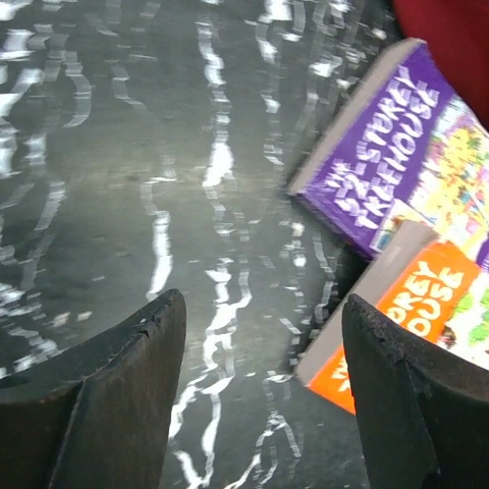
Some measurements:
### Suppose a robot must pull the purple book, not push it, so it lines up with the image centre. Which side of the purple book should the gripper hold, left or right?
left

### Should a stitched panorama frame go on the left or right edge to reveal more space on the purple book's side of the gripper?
right

